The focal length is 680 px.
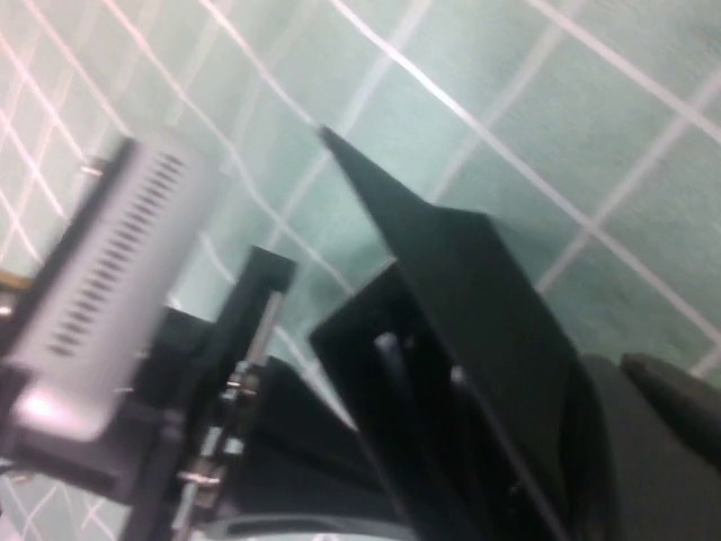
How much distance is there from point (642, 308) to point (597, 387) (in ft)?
0.429

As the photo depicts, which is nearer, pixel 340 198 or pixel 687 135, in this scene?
pixel 687 135

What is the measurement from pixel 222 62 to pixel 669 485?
0.300 m

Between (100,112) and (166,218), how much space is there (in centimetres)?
23.6

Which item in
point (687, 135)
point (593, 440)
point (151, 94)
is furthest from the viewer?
point (151, 94)

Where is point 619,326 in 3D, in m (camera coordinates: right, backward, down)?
(0.084, -0.221, 0.013)

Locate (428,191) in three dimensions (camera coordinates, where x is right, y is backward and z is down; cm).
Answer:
(2.7, -26.2, -3.6)

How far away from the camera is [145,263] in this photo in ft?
0.581

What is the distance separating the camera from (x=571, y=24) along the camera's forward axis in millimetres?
231

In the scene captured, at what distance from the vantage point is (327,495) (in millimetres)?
221

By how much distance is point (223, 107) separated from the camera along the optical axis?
321 millimetres

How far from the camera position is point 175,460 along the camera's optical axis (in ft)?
0.663

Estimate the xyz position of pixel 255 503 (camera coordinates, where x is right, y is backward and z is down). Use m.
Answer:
(-0.032, -0.213, 0.068)

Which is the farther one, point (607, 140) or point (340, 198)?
point (340, 198)

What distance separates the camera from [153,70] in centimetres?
35.6

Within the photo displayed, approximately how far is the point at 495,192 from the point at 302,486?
12.2 cm

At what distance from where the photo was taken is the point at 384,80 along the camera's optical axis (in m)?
0.269

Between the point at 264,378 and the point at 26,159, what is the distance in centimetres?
29.3

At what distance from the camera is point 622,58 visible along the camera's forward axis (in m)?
0.220

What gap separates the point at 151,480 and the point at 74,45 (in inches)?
11.85

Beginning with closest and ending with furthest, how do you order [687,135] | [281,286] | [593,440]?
[593,440] < [687,135] < [281,286]

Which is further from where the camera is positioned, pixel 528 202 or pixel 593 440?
pixel 528 202

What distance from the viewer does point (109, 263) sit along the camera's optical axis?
172 millimetres
